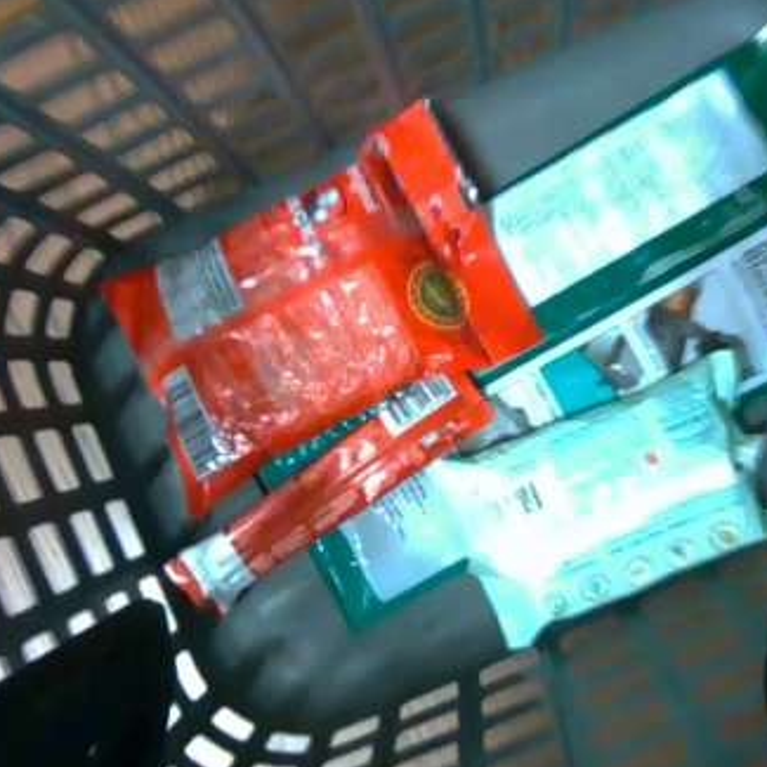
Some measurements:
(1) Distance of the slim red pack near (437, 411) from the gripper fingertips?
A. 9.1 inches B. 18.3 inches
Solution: A.
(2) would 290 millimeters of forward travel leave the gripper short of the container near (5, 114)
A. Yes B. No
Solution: B.
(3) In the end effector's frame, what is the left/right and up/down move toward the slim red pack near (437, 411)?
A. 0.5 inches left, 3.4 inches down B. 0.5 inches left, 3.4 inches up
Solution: A.
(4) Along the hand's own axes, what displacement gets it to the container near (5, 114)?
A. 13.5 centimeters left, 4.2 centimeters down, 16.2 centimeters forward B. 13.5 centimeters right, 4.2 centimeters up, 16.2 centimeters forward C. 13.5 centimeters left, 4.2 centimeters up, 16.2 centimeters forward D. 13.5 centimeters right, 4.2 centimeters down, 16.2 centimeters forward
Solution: C.
